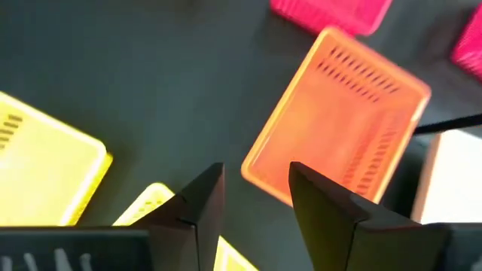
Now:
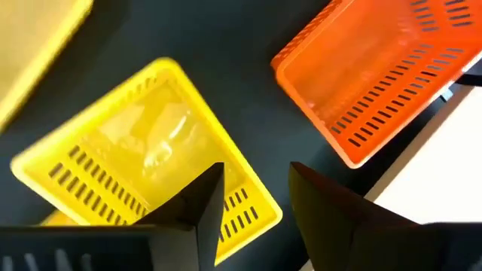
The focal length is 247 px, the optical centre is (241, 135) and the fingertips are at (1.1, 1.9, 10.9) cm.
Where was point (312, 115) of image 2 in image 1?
[283, 197]
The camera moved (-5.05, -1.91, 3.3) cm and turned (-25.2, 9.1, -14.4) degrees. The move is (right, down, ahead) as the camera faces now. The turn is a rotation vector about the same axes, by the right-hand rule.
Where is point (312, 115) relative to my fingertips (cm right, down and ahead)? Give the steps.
In image 1: (283, 197)
Lens distortion: small
Without the rotation = (283, 197) rotated by (25.2, -9.1, 14.4) degrees = (240, 91)
Parallax in x = 240 − 312 = -72 px
Pixels from centre = 240 − 241 = -1 px
Depth = (focal length × move right − pixels from centre × move ahead) ÷ parallax = (247 × (-5.05) − (-1) × 3.3) ÷ (-72) = (-1247.35 − (-3.3)) ÷ (-72) = -1244.05 ÷ (-72) = 17.3 cm
Right of the camera = (x − centre x) × depth ÷ focal length = (312 − 241) × 17.3 ÷ 247 = 5.0 cm
Down from the camera = (y − centre y) × depth ÷ focal length = (115 − 135) × 17.3 ÷ 247 = -1.4 cm
From the fingertips = (right, down, depth) − fingertips = (5.0, -1.4, 17.3) − (1.1, 1.9, 10.9) = (3.9, -3.3, 6.4) cm
Between the fingers? no
